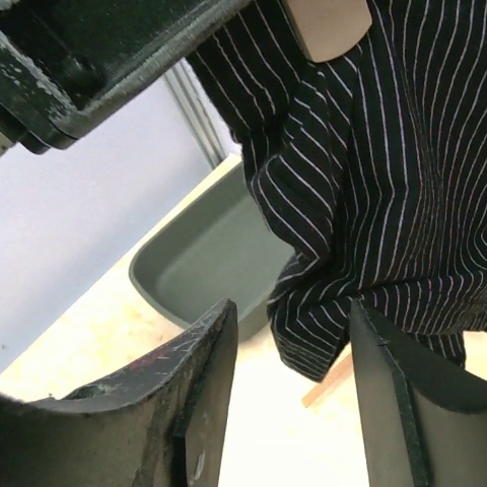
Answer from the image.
With respect to the beige clip, the cloth @ column 474, row 156 is positioned to the right in the frame.
Sliding the cloth @ column 474, row 156 over to the beige clip would move it in the image in this vertical direction: up.
